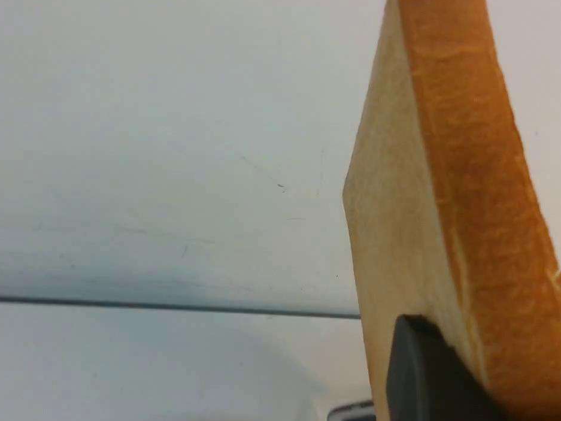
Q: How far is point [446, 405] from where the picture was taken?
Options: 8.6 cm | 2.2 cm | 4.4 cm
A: 8.6 cm
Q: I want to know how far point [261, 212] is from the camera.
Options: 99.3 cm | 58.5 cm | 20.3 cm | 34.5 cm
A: 58.5 cm
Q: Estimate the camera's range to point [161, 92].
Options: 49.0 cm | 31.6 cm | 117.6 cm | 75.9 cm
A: 49.0 cm
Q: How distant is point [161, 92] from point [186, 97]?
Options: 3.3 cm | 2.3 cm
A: 2.3 cm
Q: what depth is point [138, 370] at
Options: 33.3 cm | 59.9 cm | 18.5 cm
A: 59.9 cm
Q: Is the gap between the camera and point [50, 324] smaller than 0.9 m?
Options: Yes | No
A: Yes
